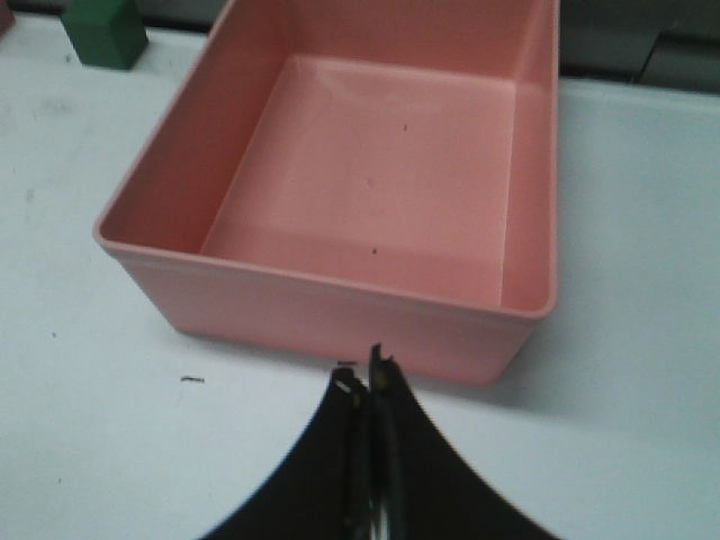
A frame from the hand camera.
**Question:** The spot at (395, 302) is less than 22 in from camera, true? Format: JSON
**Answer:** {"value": true}

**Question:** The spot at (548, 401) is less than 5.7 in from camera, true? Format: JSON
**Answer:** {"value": false}

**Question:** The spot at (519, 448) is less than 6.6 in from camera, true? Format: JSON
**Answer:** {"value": false}

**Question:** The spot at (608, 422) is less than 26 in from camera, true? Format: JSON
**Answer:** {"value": true}

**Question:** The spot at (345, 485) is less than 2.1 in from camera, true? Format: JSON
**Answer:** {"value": false}

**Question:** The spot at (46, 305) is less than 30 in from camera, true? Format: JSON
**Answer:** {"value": true}

